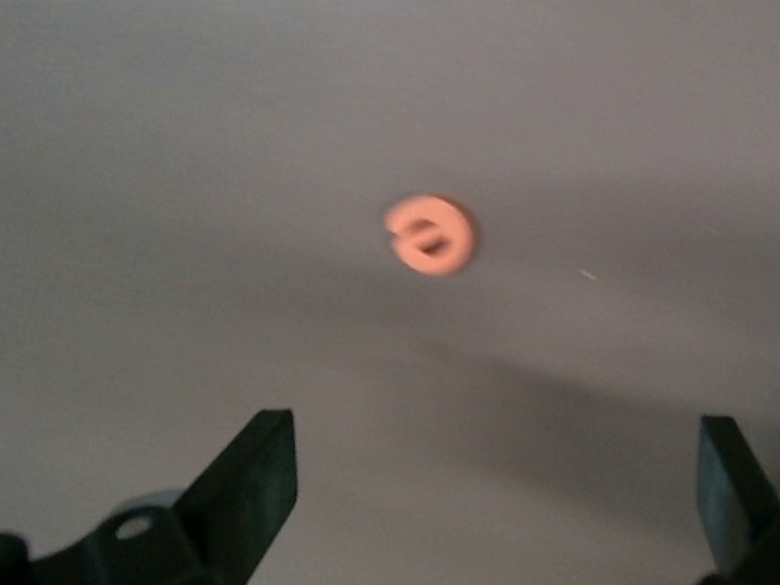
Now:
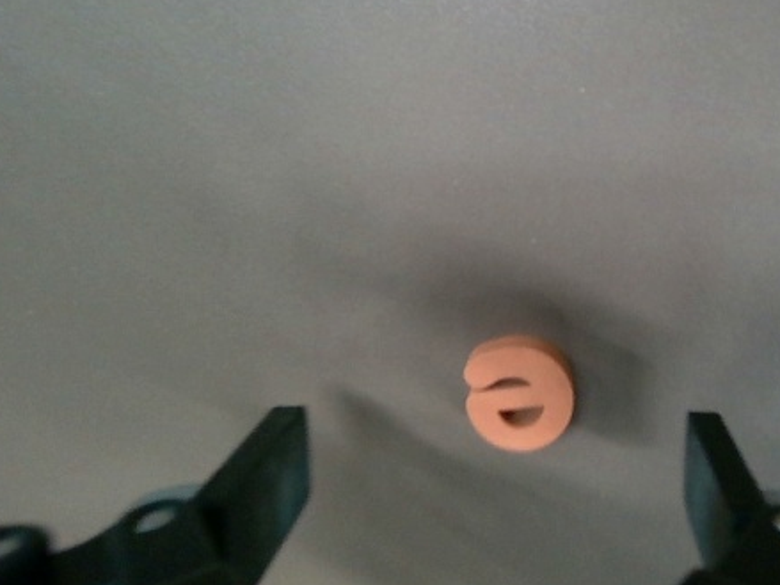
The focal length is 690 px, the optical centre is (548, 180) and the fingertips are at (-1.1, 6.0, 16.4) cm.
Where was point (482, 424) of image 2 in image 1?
[407, 256]
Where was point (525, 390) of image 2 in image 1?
[435, 230]
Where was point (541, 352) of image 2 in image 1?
[445, 203]
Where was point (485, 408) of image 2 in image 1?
[410, 249]
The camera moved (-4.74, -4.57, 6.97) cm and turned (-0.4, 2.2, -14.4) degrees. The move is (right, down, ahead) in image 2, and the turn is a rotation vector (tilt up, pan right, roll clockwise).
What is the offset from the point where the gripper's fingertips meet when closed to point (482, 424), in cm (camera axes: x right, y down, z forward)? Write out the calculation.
In image 1: (407, 256)
Lens distortion: small
Corrected for the turn = (407, 256) rotated by (0.4, -2.2, 14.4) degrees = (365, 211)
Disparity in y = 211 - 424 = -213 px
Pixels from centre = 211 - 180 = 31 px
Depth = (focal length * move down - pixels from centre * move ahead) / disparity = (690 * (-4.57) - 31 * 6.97) / (-213) = (-3153.3 - 216.07) / (-213) = -3369.37 / (-213) = 15.8 cm
Right of the camera = (x - centre x) * depth / focal length = (482 - 548) * 15.8 / 690 = -1.5 cm
Down from the camera = (y - centre y) * depth / focal length = (424 - 180) * 15.8 / 690 = 5.6 cm
From the fingertips = (right, down, depth) - fingertips = (-1.5, 5.6, 15.8) - (-1.1, 6.0, 16.4) = (-0.4, -0.4, -0.6) cm
Between the fingers? yes
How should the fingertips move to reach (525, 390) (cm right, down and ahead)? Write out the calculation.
In image 1: (435, 230)
Lens distortion: small
Corrected for the turn = (435, 230) rotated by (0.4, -2.2, 14.4) degrees = (400, 192)
Disparity in y = 192 - 390 = -198 px
Pixels from centre = 192 - 180 = 12 px
Depth = (focal length * move down - pixels from centre * move ahead) / disparity = (690 * (-4.57) - 12 * 6.97) / (-198) = (-3153.3 - 83.64) / (-198) = -3236.94 / (-198) = 16.3 cm
Right of the camera = (x - centre x) * depth / focal length = (525 - 548) * 16.3 / 690 = -0.5 cm
Down from the camera = (y - centre y) * depth / focal length = (390 - 180) * 16.3 / 690 = 5.0 cm
From the fingertips = (right, down, depth) - fingertips = (-0.5, 5.0, 16.3) - (-1.1, 6.0, 16.4) = (0.6, -1.0, -0.1) cm
Between the fingers? yes
